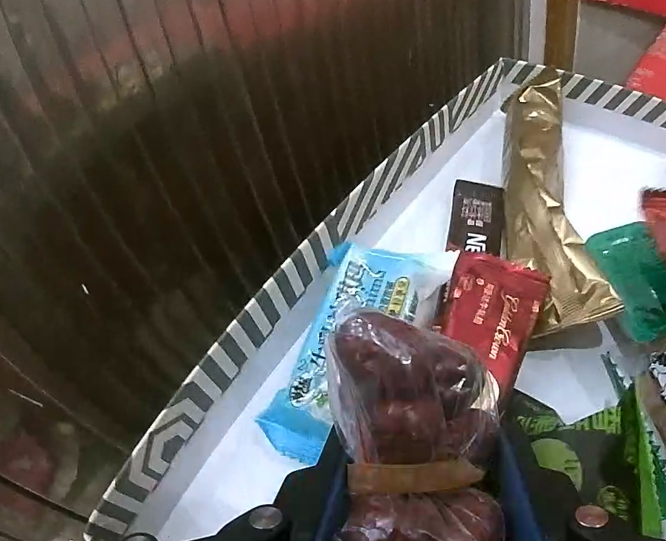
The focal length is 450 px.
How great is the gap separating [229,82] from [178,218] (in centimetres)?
10.2

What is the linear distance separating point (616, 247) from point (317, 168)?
286 mm

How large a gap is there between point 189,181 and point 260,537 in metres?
0.271

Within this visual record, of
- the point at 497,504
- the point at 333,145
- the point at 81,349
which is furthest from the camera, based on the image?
the point at 333,145

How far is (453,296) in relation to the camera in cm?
14.6

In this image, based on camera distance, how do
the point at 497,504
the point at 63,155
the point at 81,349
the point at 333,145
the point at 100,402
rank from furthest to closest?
1. the point at 333,145
2. the point at 100,402
3. the point at 81,349
4. the point at 63,155
5. the point at 497,504

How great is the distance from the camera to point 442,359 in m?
0.093

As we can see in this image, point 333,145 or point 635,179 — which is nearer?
point 635,179

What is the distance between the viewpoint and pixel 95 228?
0.255m

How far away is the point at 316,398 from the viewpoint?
0.141 metres

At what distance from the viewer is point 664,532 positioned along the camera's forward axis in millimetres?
92

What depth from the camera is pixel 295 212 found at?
395 mm

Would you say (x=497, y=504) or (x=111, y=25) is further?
(x=111, y=25)

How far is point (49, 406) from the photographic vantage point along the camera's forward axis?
25.2 cm

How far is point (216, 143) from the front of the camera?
30.5cm

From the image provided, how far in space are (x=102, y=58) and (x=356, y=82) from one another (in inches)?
9.27

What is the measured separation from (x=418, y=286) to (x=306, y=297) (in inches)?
1.75

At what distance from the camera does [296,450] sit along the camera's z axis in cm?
14.3

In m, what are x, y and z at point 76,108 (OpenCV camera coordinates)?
(-0.153, -0.095, 0.216)

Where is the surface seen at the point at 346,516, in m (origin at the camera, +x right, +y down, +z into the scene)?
(0.001, 0.050, 0.081)

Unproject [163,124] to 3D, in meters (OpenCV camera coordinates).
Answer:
(-0.114, -0.096, 0.267)

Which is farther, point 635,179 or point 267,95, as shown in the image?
point 267,95

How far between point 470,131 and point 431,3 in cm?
26.3
